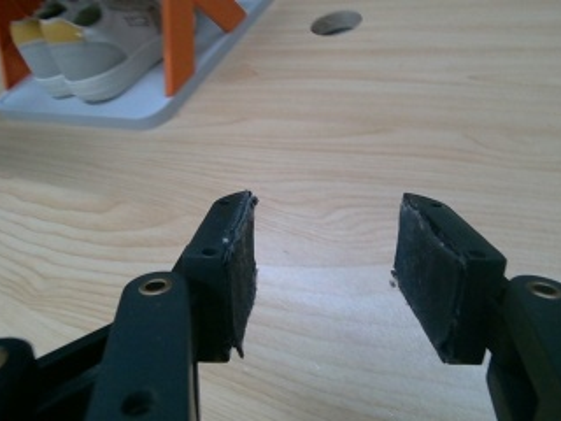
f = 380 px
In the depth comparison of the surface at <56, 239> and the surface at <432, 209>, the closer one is the surface at <432, 209>.
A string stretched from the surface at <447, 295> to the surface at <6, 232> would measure 31.1 cm.
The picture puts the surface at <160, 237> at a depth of 23.8 cm.
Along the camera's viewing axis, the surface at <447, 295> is 7.7 cm out.
